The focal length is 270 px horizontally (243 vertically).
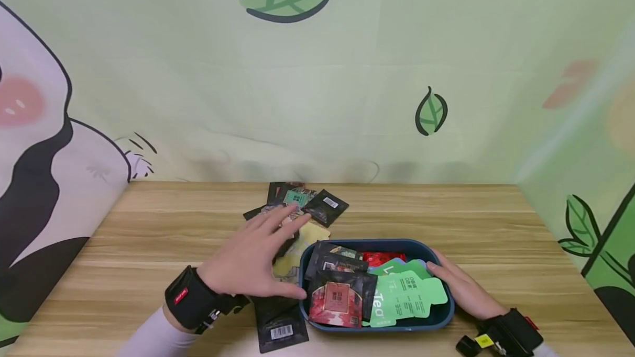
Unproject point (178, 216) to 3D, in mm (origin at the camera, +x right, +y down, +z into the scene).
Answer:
(-321, 99, 629)

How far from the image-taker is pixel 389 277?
45.5cm

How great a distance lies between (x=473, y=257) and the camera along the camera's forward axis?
21.53 inches

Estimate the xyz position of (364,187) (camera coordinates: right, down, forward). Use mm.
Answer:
(118, 25, 690)

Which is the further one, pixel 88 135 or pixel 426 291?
pixel 88 135

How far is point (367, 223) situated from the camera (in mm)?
608

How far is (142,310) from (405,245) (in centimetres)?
48.2

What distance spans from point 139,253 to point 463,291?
1.998 ft

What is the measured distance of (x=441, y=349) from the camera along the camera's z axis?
43.8cm

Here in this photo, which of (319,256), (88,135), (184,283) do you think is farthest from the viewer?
(88,135)

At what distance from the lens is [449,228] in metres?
0.595

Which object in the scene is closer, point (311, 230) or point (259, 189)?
point (311, 230)

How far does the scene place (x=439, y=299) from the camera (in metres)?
0.428

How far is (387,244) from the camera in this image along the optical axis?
508 millimetres

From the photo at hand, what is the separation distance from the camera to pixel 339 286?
1.446 ft

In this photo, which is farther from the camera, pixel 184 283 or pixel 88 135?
pixel 88 135

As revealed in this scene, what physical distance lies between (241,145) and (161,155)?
0.200 metres

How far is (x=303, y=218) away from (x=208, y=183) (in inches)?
14.58

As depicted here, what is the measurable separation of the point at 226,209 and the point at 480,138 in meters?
0.590

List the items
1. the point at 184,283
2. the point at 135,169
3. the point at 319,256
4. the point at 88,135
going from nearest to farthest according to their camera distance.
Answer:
the point at 184,283 → the point at 319,256 → the point at 88,135 → the point at 135,169

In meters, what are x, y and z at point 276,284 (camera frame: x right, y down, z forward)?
(-0.057, 0.166, 0.380)

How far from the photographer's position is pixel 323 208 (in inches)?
25.14

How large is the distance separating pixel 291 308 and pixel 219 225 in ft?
0.847
